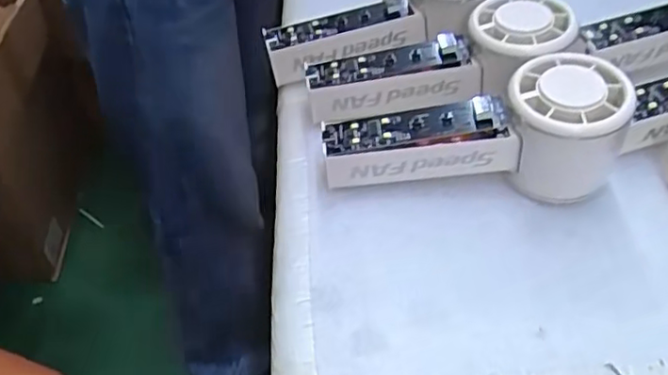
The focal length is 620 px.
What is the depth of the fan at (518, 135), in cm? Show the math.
Edge pixels: (322, 127), (629, 127)
Real size ≈ 16.1 cm
Size in the image = 629 − 322 = 307 px
Distance = focal length × real size ÷ size in the image = 620 × 16.1 ÷ 307 = 32.5 cm
